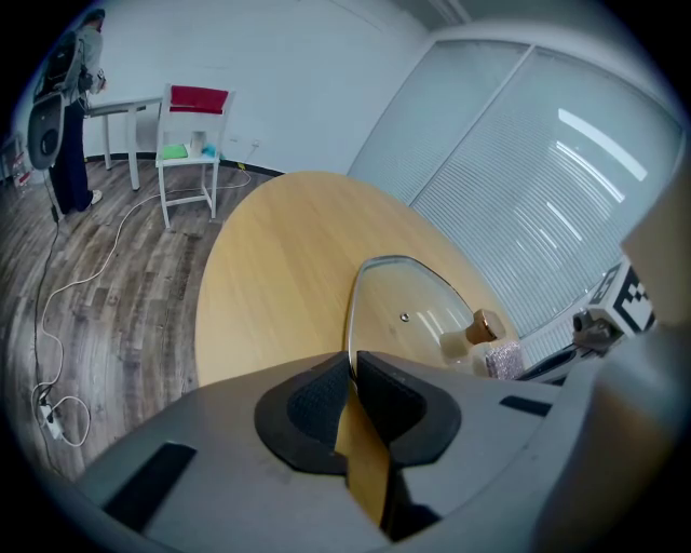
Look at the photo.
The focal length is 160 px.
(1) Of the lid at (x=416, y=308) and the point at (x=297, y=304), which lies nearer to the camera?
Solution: The point at (x=297, y=304).
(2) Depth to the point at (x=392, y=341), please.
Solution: 14.8 cm.
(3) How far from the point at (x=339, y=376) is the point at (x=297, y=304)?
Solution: 6.3 cm.
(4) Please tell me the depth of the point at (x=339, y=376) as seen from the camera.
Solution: 9.2 cm.
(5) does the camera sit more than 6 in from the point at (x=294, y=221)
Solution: Yes.
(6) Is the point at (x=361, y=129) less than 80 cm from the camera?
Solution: No.
